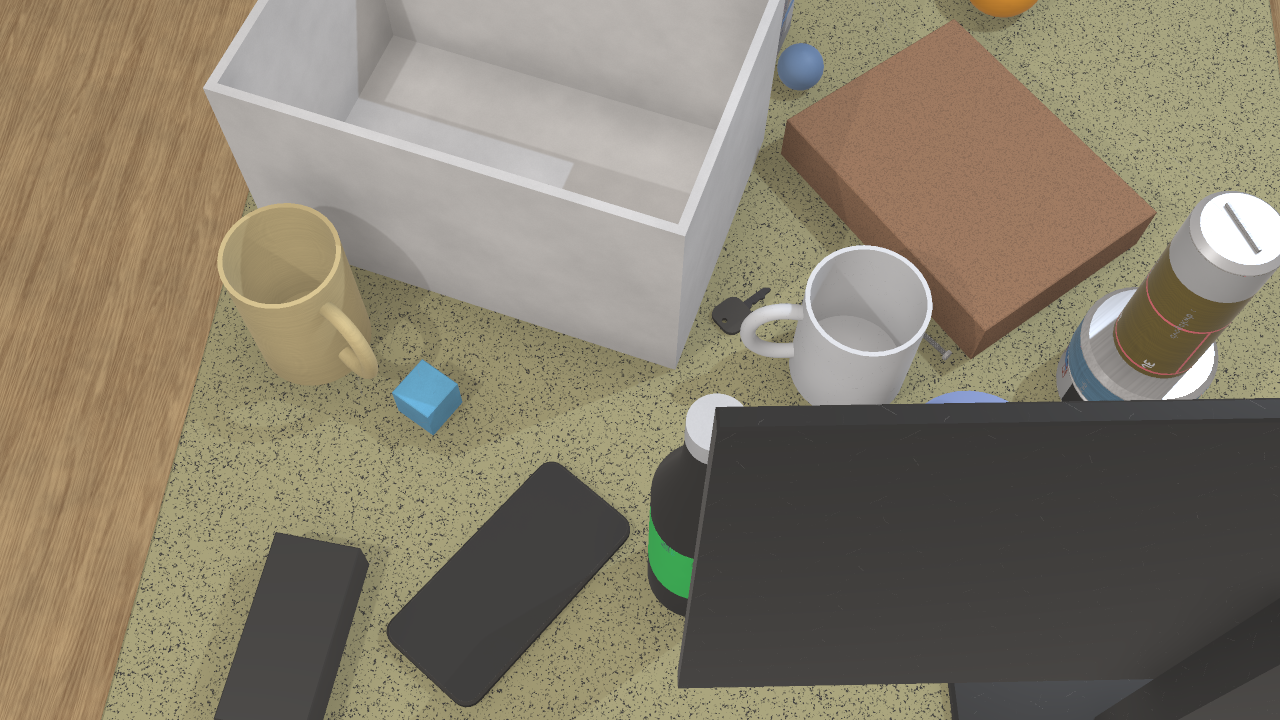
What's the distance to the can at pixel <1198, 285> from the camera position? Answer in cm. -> 72.0 cm.
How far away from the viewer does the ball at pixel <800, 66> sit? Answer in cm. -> 96.8 cm.
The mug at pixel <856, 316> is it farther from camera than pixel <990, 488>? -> Yes.
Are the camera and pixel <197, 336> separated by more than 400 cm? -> No.
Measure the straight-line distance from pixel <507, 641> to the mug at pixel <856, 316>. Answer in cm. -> 32.0 cm.
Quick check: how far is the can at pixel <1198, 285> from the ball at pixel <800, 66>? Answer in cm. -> 35.5 cm.
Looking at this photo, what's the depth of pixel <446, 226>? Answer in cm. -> 82.8 cm.
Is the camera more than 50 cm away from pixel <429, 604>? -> Yes.
